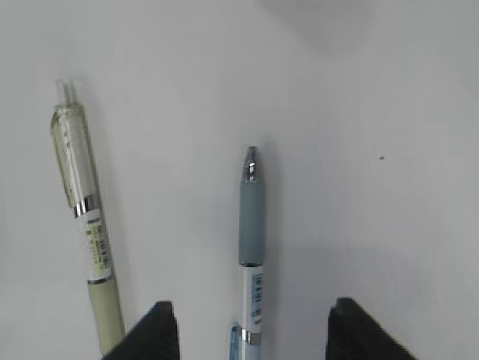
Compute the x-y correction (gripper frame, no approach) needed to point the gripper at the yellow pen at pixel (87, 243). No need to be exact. 8 cm left, 3 cm down
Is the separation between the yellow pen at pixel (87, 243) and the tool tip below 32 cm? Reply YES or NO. YES
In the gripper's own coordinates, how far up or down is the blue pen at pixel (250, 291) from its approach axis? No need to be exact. 5 cm down
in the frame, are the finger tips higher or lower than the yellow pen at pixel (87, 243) lower
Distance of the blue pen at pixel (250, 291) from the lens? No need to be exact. 23 cm
